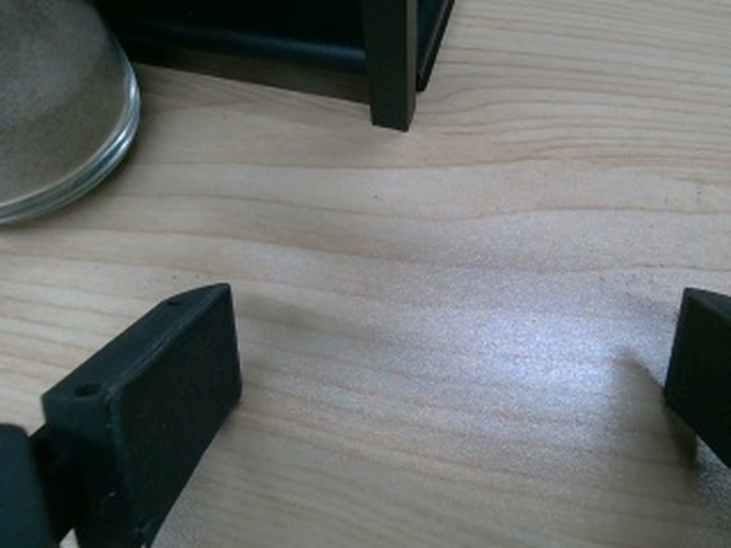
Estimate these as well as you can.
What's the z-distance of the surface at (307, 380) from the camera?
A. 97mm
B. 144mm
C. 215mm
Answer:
B
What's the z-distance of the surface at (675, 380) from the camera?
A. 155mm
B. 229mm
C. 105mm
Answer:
C
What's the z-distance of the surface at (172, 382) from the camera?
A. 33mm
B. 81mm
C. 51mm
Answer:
B
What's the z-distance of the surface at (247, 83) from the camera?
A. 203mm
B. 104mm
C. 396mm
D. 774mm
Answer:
A
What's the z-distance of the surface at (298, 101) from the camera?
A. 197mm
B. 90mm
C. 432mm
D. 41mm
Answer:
A
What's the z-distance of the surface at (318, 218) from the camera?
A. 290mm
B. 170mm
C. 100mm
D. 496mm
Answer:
B
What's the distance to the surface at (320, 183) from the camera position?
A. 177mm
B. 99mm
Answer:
A
